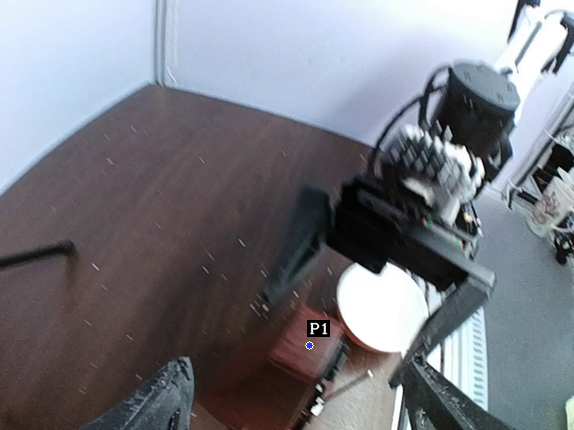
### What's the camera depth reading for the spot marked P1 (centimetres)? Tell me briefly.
Estimated at 13.7 centimeters.

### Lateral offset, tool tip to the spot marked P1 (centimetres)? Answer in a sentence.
It's 0.5 centimeters to the right.

